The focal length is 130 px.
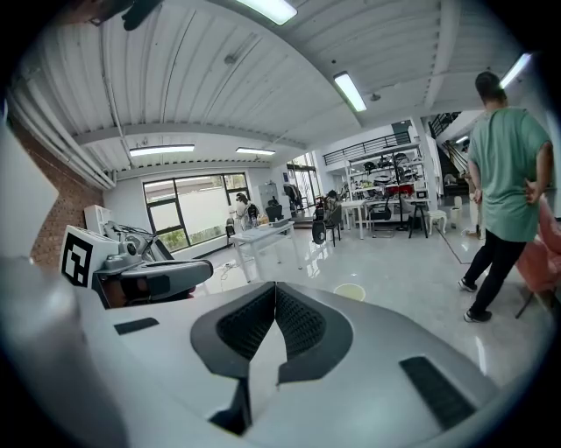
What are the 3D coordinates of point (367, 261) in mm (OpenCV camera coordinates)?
(1393, 645, 1741)

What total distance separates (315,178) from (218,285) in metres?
6.000

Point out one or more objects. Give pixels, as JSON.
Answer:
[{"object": "wastebasket", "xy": [351, 291]}]

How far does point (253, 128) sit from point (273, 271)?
121.47 inches

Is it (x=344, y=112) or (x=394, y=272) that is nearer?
(x=394, y=272)

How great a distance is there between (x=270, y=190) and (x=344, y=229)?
308.5cm

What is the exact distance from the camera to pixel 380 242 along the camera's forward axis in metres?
2.132

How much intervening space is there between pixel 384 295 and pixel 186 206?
497.9 cm

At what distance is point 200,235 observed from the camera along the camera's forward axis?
399.5 cm

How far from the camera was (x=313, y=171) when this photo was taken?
6219 millimetres

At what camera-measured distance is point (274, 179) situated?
19.615ft

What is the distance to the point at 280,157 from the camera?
5.158m

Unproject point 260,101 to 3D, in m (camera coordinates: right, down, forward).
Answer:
(-0.275, -2.032, 1.830)

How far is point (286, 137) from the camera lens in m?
3.510

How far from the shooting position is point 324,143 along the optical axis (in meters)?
3.862

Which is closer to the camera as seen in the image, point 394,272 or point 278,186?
point 394,272

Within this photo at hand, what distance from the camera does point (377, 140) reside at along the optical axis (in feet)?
19.420
